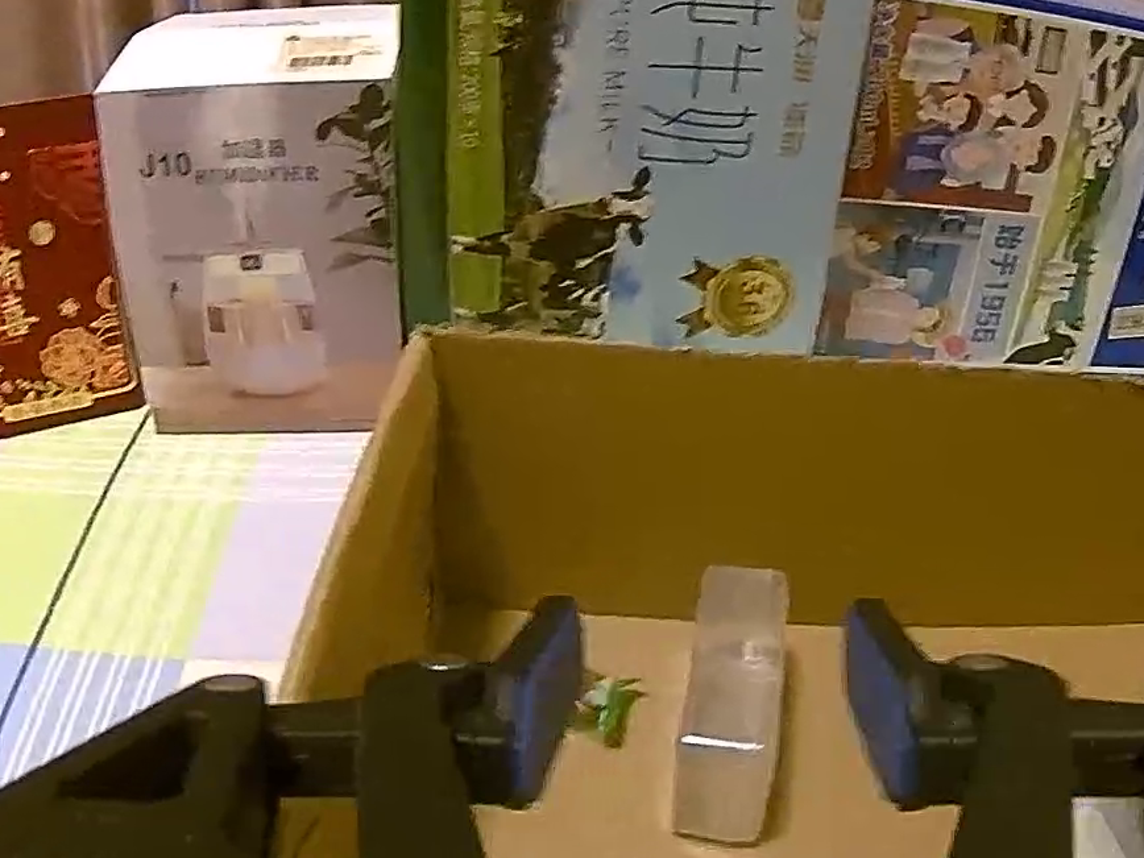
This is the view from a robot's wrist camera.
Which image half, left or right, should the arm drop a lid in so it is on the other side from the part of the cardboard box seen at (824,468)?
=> left
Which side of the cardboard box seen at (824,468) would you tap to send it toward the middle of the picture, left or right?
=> right
